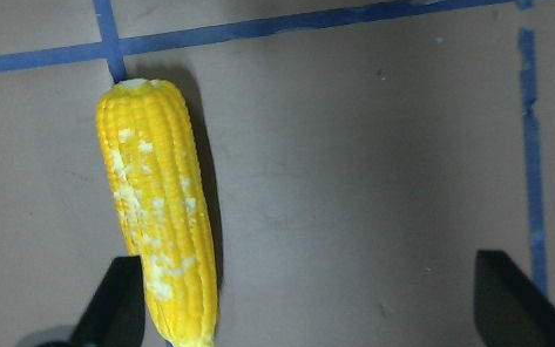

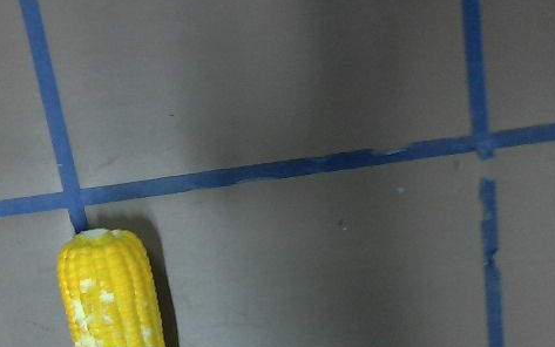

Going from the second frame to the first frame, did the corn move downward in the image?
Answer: no
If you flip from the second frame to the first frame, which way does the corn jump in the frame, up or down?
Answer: up
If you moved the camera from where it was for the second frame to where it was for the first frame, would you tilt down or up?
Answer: down
